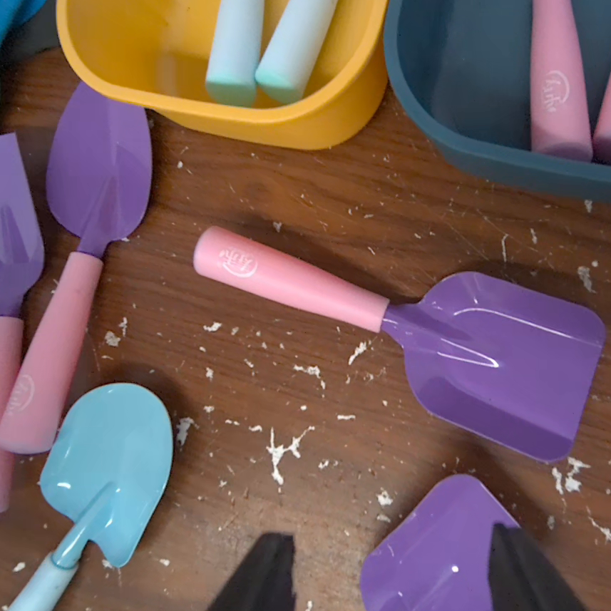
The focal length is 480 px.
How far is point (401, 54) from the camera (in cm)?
20.7
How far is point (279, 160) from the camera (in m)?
0.283
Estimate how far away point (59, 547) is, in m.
0.266
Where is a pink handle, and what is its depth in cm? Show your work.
Pixel: (232, 259)
Endpoints: (197, 246), (383, 316)
Apparent size = sqrt((383 - 197)**2 + (316 - 246)**2) = 199 px
True size ~ 10.2 cm
Depth = focal length * true size / apparent size = 480 * 10.2 / 199 = 24.6 cm
